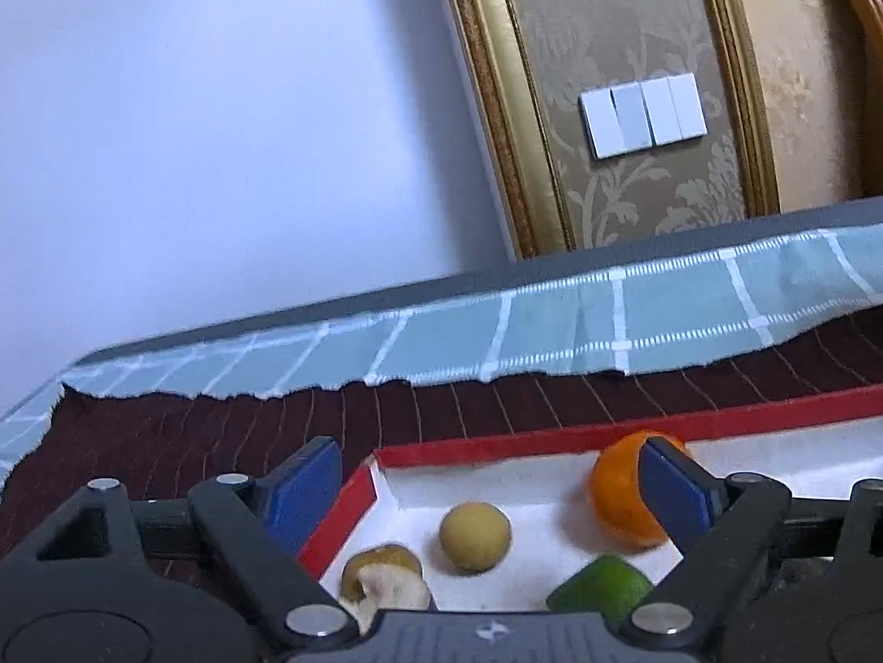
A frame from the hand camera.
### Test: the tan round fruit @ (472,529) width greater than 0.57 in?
yes

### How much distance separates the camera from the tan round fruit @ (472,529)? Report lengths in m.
around 0.21 m

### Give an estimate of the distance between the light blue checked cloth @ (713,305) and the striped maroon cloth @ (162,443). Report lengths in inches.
around 16 in

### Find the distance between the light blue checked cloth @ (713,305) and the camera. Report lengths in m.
around 0.39 m

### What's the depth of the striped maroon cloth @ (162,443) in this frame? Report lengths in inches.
around 15 in

